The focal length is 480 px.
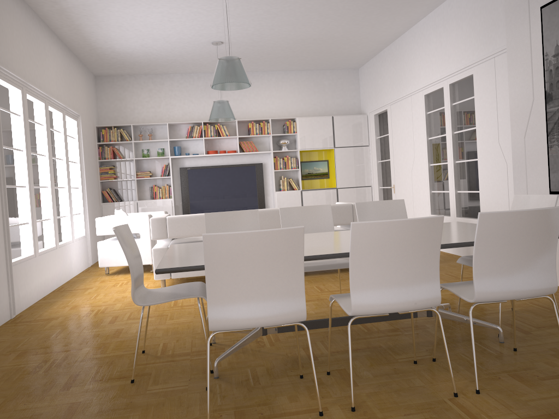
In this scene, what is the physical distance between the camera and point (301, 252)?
2.30 metres

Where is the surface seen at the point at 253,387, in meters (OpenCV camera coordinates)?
(-0.15, 1.06, 2.73)

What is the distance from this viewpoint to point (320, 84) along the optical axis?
10.2 meters

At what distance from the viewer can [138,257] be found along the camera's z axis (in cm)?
334

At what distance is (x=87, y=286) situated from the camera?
20.4ft

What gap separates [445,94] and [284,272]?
536cm

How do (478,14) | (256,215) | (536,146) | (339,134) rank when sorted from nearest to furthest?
(256,215), (536,146), (478,14), (339,134)

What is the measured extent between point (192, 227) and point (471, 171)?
3.66 metres

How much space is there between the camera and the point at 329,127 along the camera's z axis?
9811 millimetres

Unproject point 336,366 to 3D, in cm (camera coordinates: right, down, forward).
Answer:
(34, 102, 295)

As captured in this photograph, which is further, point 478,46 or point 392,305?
point 478,46

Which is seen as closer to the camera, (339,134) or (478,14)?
(478,14)

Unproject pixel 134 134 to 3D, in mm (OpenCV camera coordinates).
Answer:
(-2836, -1271, 9472)

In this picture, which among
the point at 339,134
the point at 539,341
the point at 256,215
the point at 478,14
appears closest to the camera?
the point at 539,341

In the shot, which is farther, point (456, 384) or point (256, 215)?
point (256, 215)

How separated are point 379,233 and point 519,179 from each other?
3.45 m

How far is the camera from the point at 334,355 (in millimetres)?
3133

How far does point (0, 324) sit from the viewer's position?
14.6 ft

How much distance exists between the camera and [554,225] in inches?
98.1

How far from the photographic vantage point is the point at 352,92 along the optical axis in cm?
1028

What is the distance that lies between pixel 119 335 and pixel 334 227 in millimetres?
3431

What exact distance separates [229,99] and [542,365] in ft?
26.6

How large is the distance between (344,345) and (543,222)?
1.53 meters
